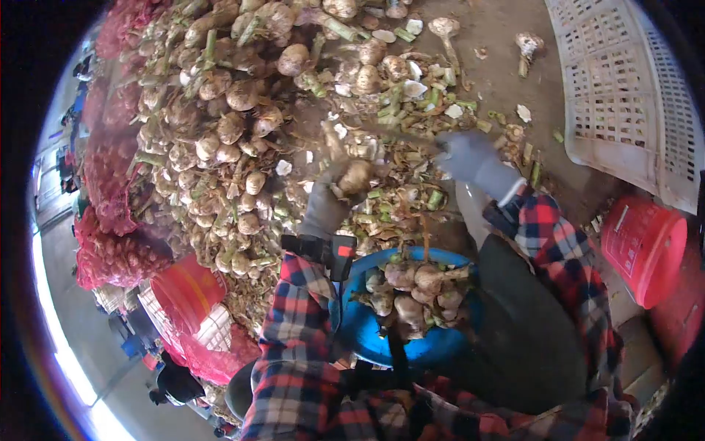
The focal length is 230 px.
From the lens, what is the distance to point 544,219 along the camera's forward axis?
0.705 ft

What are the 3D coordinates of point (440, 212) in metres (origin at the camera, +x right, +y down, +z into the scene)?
(0.142, -0.020, 0.458)

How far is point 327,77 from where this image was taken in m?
0.387

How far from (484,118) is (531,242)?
265mm

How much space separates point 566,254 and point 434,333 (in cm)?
44.5

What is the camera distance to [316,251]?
1.031 feet

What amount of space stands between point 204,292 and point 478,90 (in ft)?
3.059

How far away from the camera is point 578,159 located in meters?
0.338

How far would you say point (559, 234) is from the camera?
20.7 cm

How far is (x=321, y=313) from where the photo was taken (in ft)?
0.977

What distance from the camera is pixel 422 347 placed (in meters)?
0.544

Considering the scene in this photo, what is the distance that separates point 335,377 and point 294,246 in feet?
0.628

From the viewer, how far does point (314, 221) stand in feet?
1.039

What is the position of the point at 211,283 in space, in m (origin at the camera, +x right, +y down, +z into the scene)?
(-0.554, 0.209, 0.607)

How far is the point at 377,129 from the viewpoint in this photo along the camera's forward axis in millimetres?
408

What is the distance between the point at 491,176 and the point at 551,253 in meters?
0.131

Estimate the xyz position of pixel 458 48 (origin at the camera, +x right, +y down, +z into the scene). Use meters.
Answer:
(0.169, -0.342, 0.326)
